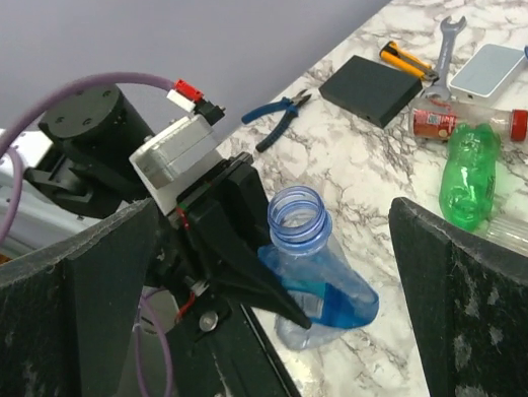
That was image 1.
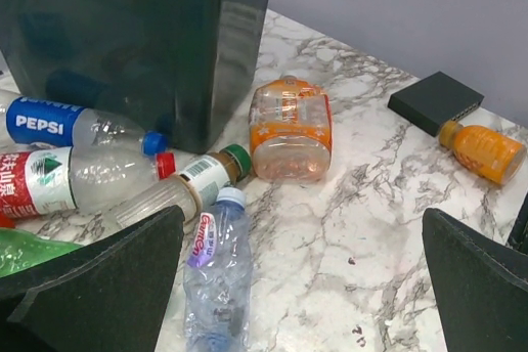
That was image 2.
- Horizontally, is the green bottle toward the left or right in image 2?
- Left.
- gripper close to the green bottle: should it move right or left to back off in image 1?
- Left.
